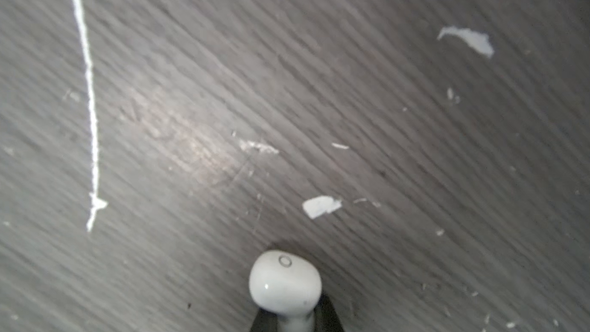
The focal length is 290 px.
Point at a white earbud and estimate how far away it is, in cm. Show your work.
Pixel: (286, 280)
Edge pixels: (249, 289), (315, 305)
Size in the image = √((315 − 249)² + (305 − 289)²) = 68 px
Real size ≈ 2.0 cm
Depth = focal length × real size ÷ size in the image = 290 × 2.0 ÷ 68 = 8.5 cm
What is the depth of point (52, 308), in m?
0.097
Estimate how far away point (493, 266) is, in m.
0.094
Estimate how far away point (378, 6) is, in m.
0.077
